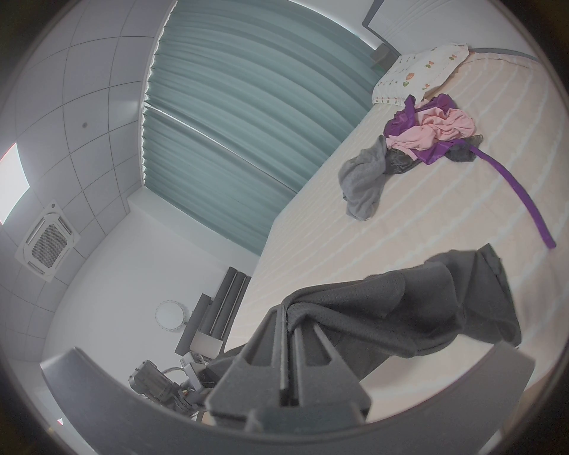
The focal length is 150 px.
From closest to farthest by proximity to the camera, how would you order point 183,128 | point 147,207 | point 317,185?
point 317,185 < point 183,128 < point 147,207

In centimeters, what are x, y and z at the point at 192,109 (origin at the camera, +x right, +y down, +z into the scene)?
(-107.4, -139.2, 134.9)

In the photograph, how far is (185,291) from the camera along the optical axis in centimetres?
224.6

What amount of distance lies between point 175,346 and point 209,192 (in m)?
2.517

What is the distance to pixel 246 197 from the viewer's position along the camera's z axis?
6.952ft

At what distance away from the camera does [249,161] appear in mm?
1731

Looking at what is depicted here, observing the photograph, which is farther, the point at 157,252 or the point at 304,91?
the point at 157,252

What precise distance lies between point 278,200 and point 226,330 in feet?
6.918

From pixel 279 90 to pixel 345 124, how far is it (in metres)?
0.709

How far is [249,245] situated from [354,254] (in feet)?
8.683

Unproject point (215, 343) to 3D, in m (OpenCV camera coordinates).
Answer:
(-1.082, 1.813, 1.942)

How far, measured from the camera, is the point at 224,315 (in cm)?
211.1

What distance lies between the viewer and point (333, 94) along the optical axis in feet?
3.571

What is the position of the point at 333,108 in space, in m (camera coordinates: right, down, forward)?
(0.468, -1.117, 1.180)

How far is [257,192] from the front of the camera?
2031 mm

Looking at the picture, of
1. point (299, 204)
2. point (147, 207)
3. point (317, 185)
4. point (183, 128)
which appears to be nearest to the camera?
point (317, 185)

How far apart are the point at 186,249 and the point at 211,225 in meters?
0.661

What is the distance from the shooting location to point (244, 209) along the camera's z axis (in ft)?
7.521

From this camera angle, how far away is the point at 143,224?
231.9 centimetres

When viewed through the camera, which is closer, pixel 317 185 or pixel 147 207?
pixel 317 185

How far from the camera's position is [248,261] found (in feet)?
9.494

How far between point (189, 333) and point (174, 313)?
0.538 m

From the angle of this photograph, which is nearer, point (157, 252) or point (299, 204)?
point (299, 204)
